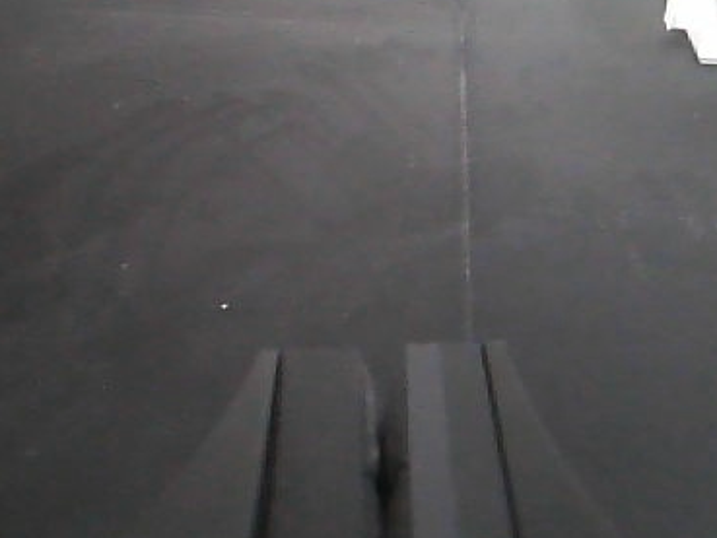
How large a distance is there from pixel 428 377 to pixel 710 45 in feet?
1.60

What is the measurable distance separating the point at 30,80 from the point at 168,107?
83 mm

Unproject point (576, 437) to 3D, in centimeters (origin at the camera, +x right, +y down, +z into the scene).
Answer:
(7.2, 5.5, 31.9)

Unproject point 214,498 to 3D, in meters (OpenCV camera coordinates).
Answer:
(-0.012, 0.020, 0.086)

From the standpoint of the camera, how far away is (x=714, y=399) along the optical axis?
1.097 ft

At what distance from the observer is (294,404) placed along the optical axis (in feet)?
0.33

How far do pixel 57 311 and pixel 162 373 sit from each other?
0.181ft

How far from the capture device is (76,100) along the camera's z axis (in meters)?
0.49

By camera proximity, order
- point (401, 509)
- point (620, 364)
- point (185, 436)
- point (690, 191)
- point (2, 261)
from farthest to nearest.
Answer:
point (690, 191) > point (2, 261) > point (620, 364) > point (185, 436) > point (401, 509)

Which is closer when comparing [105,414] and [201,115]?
[105,414]

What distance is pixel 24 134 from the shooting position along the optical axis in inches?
18.36

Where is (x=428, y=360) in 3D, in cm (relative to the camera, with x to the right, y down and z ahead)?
(0.8, 1.0, 10.6)

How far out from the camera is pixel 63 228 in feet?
1.33

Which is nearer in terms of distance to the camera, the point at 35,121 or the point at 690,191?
the point at 690,191

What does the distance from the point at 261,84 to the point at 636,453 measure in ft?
0.96

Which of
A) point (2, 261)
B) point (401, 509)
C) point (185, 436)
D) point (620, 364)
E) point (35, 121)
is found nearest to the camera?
point (401, 509)

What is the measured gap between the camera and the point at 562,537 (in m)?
0.08

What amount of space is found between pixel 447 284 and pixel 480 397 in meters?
0.28

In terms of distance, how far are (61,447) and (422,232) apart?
0.17m

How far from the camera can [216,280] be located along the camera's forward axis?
381 millimetres

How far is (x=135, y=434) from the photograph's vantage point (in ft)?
1.04

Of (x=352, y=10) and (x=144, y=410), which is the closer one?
(x=144, y=410)

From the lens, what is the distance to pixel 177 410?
12.82 inches
